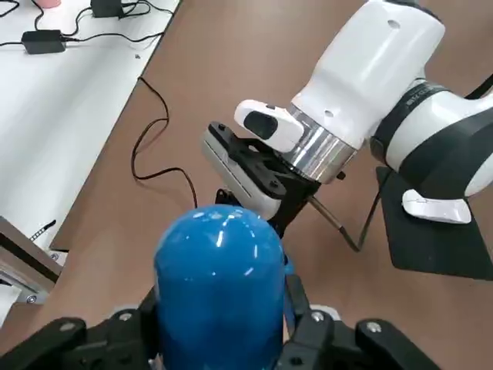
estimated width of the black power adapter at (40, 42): 6 centimeters
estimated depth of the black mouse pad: 48 centimeters
